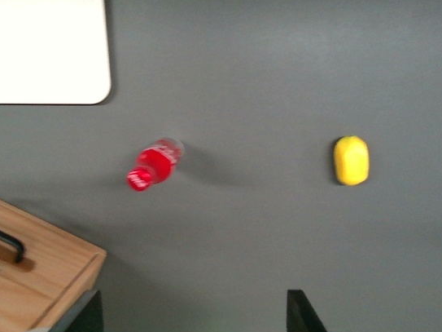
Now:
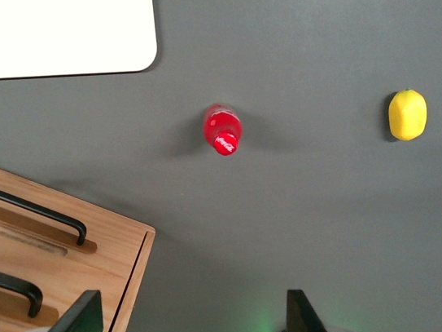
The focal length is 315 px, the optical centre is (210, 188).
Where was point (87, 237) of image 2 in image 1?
[29, 256]
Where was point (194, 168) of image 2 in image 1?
[145, 197]
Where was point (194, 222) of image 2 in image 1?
[144, 248]
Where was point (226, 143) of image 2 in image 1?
[139, 180]
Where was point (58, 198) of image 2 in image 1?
[15, 216]
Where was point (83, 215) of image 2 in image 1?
[35, 234]
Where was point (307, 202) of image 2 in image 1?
[256, 238]
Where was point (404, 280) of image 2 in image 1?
[359, 326]
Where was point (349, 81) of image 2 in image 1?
[295, 123]
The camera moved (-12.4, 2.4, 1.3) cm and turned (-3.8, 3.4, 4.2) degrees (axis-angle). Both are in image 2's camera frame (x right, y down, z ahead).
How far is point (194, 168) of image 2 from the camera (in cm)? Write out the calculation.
Same point in image 1: (145, 197)
Lens distortion: small
Corrected for the turn = (145, 197) rotated by (3.8, -3.4, -4.2) degrees = (125, 182)
Parallax in x = 125 - 194 = -69 px
Pixels from centre = 125 - 210 = -85 px
Depth = (focal length * move right - pixels from centre * move ahead) / parallax = (315 * (-12.4) - (-85) * 1.3) / (-69) = (-3906 - (-110.5)) / (-69) = -3795.5 / (-69) = 55.0 cm
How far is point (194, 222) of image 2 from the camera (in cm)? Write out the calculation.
Same point in image 1: (144, 248)
Lens distortion: small
Corrected for the turn = (144, 248) rotated by (3.8, -3.4, -4.2) degrees = (129, 233)
Parallax in x = 129 - 194 = -65 px
Pixels from centre = 129 - 210 = -81 px
Depth = (focal length * move right - pixels from centre * move ahead) / parallax = (315 * (-12.4) - (-81) * 1.3) / (-65) = (-3906 - (-105.3)) / (-65) = -3800.7 / (-65) = 58.5 cm
